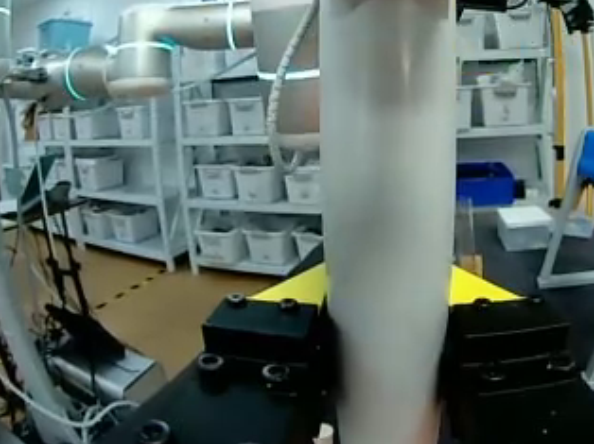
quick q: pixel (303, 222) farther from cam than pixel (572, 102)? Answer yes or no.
yes
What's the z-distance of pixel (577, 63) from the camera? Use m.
1.95 m
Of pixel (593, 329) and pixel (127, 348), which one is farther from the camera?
pixel (127, 348)
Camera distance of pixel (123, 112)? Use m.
2.72 m
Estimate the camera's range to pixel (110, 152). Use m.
3.50 m
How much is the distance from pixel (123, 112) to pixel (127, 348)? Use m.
2.01 m
